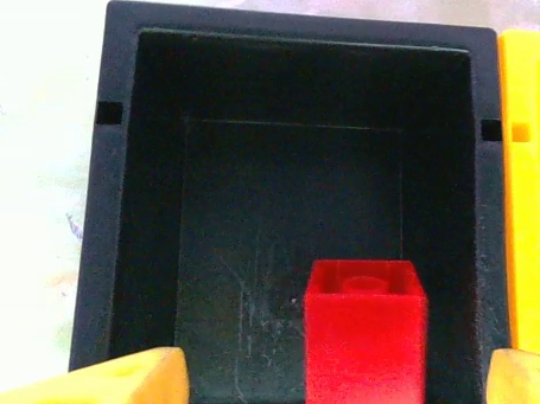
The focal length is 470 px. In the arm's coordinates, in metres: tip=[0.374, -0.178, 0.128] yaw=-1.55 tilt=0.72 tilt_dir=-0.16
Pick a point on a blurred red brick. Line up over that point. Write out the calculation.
Blurred red brick: pixel (366, 346)
Going straight down, the gripper lands at: (297, 315)
Gap right in the image ≈ 0.013 m
Gap up in the image ≈ -0.004 m
Image right, in the arm's axes = (cos(yaw), sin(yaw)) = (cos(-1.55), sin(-1.55)) = (0.021, -1.000)
Image up, in the arm's axes = (-sin(yaw), cos(yaw)) = (1.000, 0.021)
Move = gap right × image right + gap up × image up = 0.013 × (0.021, -1.000) + (-0.004) × (1.000, 0.021) = (-0.004, -0.013) m
Target = tip + move = (0.374, -0.178) + (-0.004, -0.013) = (0.370, -0.191) m
Length of the move = √((-0.004)² + (-0.013)²) = 0.014 m
Already lined up (within 0.02 m)? 0.014 < 0.02, so yes
